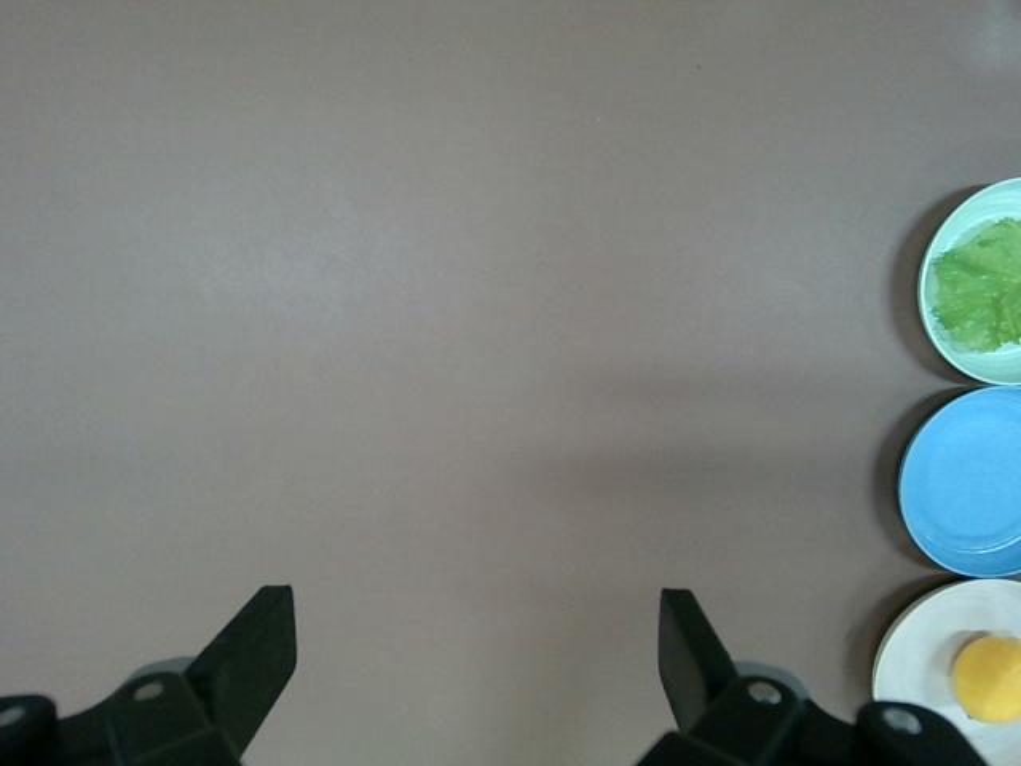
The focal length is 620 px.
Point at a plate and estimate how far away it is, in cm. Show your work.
Position in the image: (959, 490)
Edge pixels: (959, 398), (959, 572)
Size in the image = 572 - 398 = 174 px
True size ≈ 18.3 cm
Depth = focal length · true size / size in the image = 620 · 18.3 / 174 = 65.2 cm
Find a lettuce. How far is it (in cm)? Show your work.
Position in the image: (977, 304)
Edge pixels: (976, 235), (976, 350)
Size in the image = 350 - 235 = 115 px
True size ≈ 11.2 cm
Depth = focal length · true size / size in the image = 620 · 11.2 / 115 = 60.4 cm
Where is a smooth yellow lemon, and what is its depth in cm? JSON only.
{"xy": [986, 669], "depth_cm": 63.0}
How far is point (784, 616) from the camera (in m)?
0.66
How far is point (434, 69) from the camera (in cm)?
58.2
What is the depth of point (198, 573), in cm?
64.0
